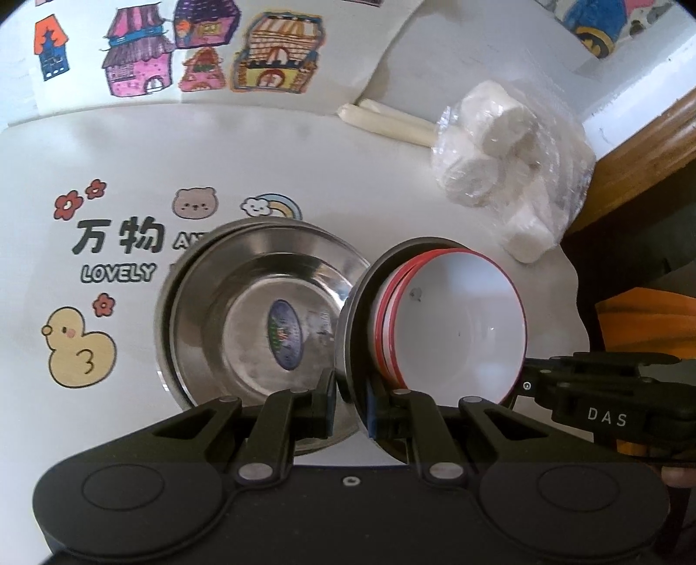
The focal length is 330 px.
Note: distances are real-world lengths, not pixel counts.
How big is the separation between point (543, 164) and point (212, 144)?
13.17 inches

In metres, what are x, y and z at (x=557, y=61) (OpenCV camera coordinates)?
(0.251, -0.290, 0.253)

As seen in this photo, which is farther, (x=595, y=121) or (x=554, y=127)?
(x=595, y=121)

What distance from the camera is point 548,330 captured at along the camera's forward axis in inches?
14.26

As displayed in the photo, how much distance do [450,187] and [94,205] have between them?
0.361 m

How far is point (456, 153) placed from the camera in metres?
0.305

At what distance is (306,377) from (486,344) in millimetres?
127

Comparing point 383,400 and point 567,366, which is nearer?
point 383,400

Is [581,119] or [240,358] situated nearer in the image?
[240,358]

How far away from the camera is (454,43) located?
24.9 cm

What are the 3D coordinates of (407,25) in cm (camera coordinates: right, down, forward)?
(5.5, -26.7, 22.9)

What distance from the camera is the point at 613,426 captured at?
0.341ft

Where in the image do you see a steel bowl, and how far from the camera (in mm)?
(348, 321), 142 mm

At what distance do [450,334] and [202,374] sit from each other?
15.6 cm

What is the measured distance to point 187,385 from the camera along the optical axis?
0.179 meters

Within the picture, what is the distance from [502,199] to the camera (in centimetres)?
34.0

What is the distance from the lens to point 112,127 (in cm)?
22.9

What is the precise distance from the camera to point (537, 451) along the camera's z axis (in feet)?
0.198

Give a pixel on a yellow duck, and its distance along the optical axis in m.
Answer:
(78, 347), 0.177 m
